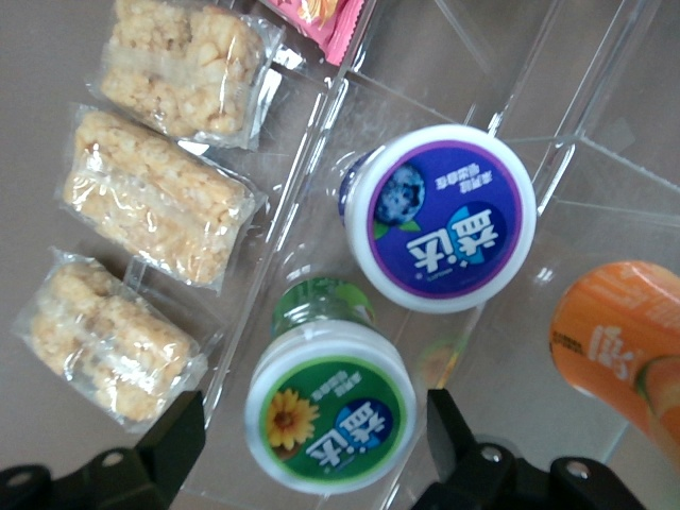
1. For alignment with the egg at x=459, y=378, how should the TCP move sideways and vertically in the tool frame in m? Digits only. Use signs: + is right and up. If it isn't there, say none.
none
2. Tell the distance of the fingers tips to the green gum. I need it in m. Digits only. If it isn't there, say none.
0.031
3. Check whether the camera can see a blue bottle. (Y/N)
Y
